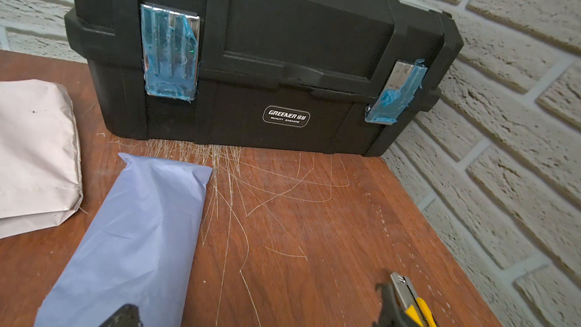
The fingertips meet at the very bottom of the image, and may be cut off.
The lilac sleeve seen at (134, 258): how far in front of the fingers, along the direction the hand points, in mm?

70 mm

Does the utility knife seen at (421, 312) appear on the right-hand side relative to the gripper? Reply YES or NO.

YES

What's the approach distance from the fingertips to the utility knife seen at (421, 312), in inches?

3.6 in

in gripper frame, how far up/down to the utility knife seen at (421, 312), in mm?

down by 117 mm

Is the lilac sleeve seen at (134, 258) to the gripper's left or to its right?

left

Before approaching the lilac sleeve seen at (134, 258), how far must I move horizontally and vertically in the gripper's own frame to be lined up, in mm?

left by 93 mm, then down by 38 mm

